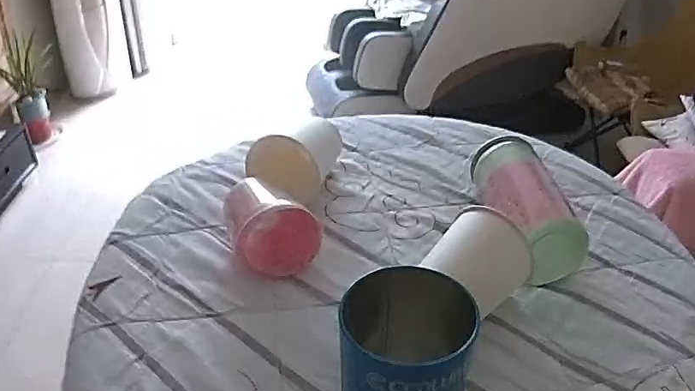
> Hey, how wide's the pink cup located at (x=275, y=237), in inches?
2.3 in wide.
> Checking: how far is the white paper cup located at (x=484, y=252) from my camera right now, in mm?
I'd say 347 mm.
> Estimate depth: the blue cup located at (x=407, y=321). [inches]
Close to 10.8 in.
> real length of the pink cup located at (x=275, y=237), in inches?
I'd say 3.3 in.
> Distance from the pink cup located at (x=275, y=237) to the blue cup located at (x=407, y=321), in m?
~0.152 m
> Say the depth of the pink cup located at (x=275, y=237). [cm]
The pink cup located at (x=275, y=237) sits about 38.9 cm away.
